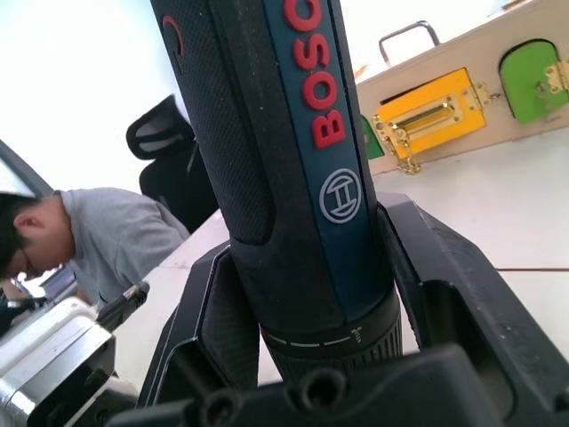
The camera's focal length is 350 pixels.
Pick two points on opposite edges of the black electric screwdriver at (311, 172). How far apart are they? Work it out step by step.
Real size ≈ 3.1 cm
Endpoints: (215, 192), (366, 162)
Size in pixels = sqrt((366 - 215)^2 + (192 - 162)^2) = 154 px
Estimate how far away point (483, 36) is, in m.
0.289
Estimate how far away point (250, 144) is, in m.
0.061
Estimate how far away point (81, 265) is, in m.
0.921
